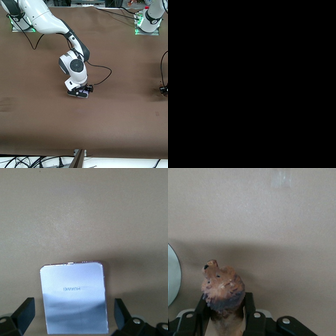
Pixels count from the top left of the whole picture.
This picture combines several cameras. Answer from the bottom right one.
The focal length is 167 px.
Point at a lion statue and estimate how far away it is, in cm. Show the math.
Position in the image: (223, 291)
Edge pixels: (204, 300), (243, 300)
Apparent size = 243 - 204 = 39 px
Actual size ≈ 2.9 cm
Distance from the camera = focal length × actual size / apparent size = 167 × 2.9 / 39 = 12.4 cm
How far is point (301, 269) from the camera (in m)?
0.21
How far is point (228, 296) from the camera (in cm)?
11.7
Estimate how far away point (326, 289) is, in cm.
20.7
